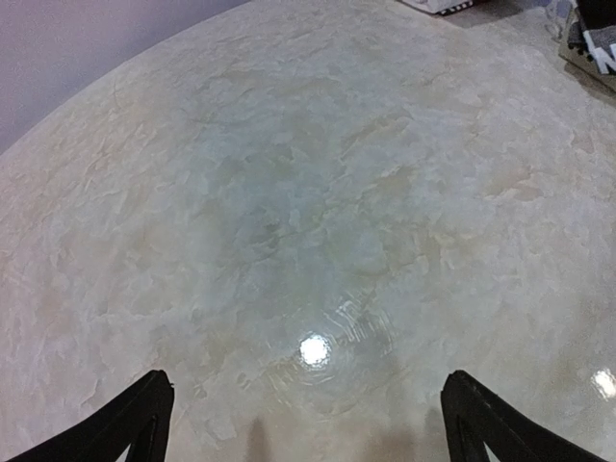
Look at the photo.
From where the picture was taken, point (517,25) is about 0.346 metres away.
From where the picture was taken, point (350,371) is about 0.169 metres away.
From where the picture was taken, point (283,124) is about 0.275 metres away.
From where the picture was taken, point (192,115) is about 0.302 metres away.
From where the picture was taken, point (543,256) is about 0.183 metres away.
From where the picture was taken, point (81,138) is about 0.323 metres away.
